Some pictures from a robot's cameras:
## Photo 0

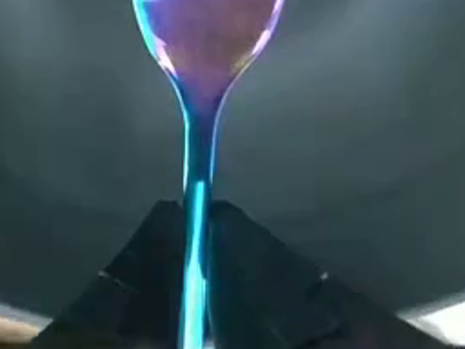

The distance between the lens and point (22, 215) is 12.0 centimetres.
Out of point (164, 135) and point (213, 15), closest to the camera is point (213, 15).
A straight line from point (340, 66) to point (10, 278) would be 8.5 centimetres long.
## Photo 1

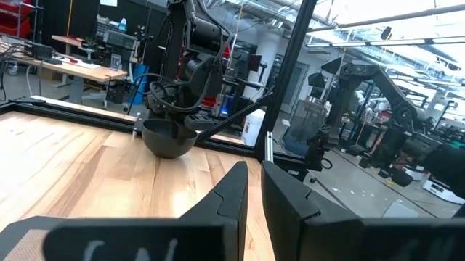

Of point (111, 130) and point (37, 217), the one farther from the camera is point (111, 130).
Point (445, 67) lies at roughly 419.4 centimetres from the camera.
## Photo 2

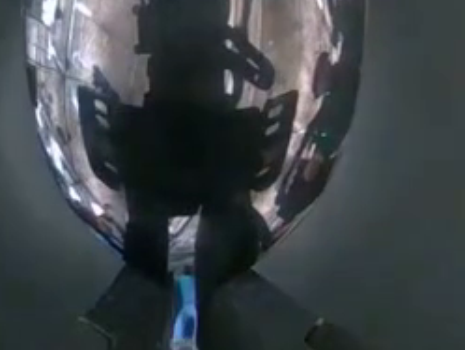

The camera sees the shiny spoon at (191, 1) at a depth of 7.8 centimetres.
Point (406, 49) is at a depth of 15.4 centimetres.
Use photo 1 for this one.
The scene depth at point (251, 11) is 454.0 centimetres.
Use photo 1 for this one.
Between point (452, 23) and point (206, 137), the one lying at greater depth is point (452, 23).
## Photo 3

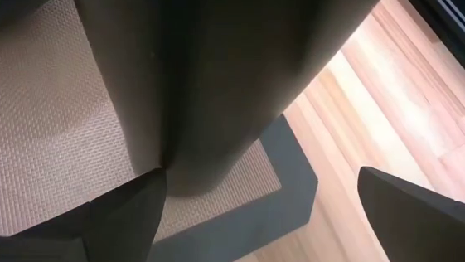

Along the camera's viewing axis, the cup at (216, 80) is 5.8 centimetres out.
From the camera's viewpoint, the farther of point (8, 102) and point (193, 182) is point (8, 102).
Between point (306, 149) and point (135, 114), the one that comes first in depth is point (135, 114).
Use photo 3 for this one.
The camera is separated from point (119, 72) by 6.7 centimetres.
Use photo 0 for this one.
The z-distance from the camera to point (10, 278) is 11.3 centimetres.
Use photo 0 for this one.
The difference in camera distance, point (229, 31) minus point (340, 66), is -3.9 centimetres.
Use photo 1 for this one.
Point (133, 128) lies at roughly 70.5 centimetres from the camera.
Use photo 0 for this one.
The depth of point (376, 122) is 13.1 centimetres.
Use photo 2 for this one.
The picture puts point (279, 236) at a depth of 9.5 centimetres.
